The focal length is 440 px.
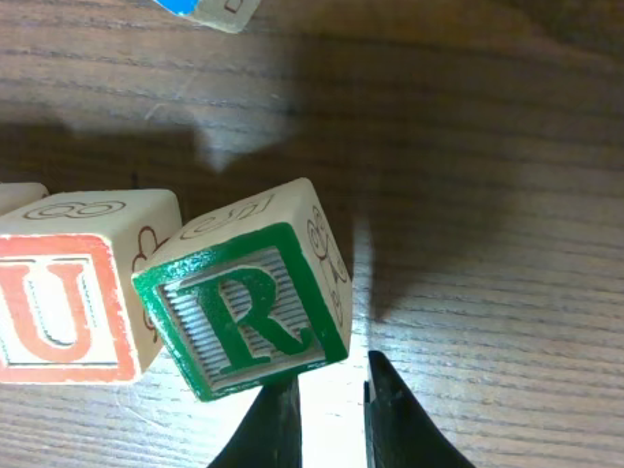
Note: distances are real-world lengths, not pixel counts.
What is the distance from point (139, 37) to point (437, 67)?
0.199 ft

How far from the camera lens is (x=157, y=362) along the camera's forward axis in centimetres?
11.8

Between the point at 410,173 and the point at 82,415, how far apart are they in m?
0.112

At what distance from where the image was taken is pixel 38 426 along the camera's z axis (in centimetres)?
12.9

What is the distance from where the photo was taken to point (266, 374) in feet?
0.259

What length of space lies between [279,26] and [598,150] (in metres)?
0.070

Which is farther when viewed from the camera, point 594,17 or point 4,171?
point 4,171

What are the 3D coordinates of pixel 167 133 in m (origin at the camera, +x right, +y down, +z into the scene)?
(-0.031, -0.022, 0.097)

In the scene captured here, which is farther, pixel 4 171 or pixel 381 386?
pixel 4 171

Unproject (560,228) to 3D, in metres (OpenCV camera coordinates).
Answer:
(0.055, -0.001, 0.096)

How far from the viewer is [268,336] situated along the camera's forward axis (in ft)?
0.252

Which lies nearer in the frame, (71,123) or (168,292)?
(168,292)

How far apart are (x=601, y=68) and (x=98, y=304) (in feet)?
0.342

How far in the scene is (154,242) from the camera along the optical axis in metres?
0.089

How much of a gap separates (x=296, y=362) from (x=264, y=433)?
0.051 feet

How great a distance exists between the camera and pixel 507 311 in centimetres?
10.4

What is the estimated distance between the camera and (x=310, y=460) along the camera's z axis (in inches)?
4.91

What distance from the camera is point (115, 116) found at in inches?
3.81

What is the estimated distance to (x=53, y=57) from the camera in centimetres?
9.4

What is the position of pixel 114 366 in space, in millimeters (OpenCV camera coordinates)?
(-36, 24, 81)

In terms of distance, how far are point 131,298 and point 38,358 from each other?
0.022 meters
